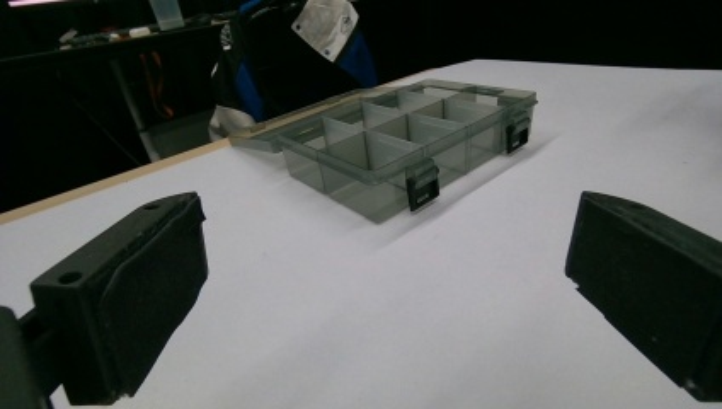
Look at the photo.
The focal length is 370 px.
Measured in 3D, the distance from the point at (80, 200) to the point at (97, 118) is 1405mm.
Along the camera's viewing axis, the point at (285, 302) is 200mm out.
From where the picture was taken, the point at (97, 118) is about 1469mm away.
